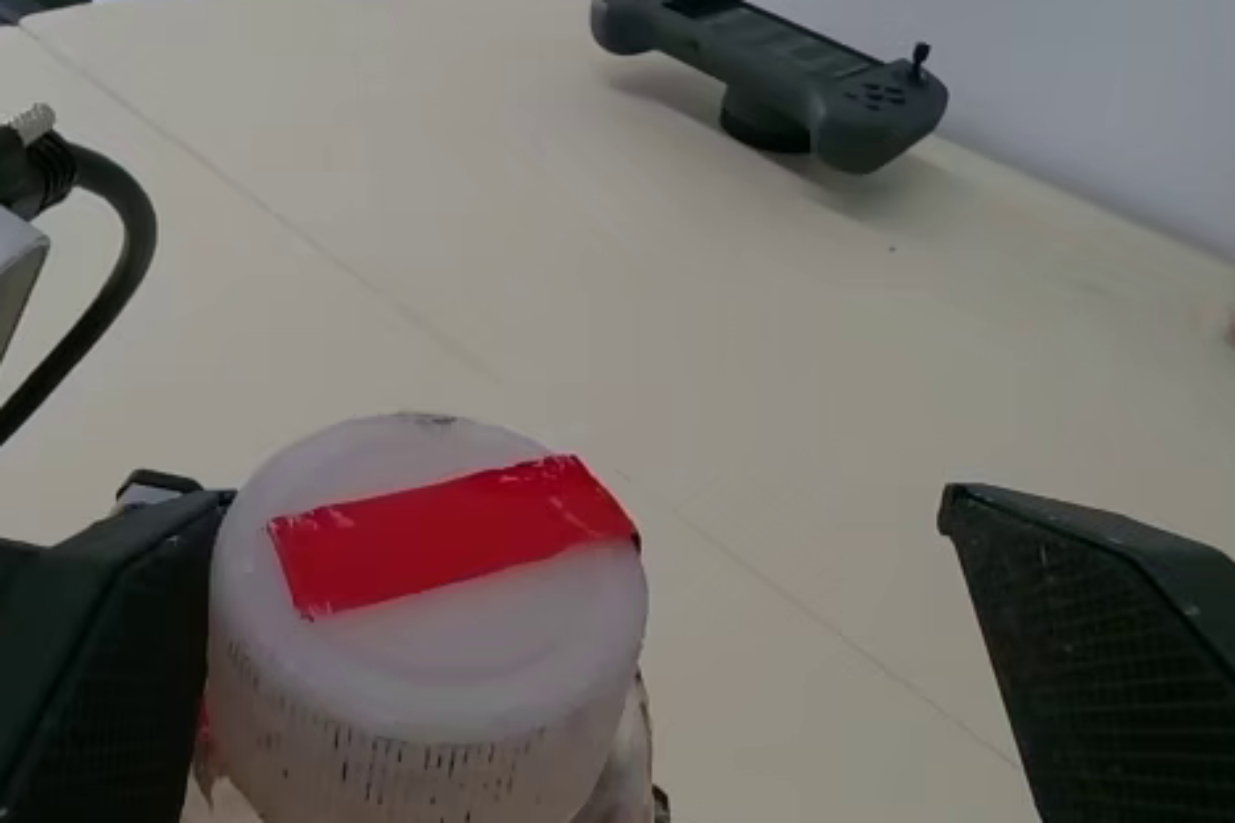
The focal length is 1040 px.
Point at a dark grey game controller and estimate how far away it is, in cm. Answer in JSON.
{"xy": [806, 93], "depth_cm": 53.3}
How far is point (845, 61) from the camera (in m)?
0.563
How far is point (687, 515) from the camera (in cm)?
36.3
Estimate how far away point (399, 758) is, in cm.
8.6
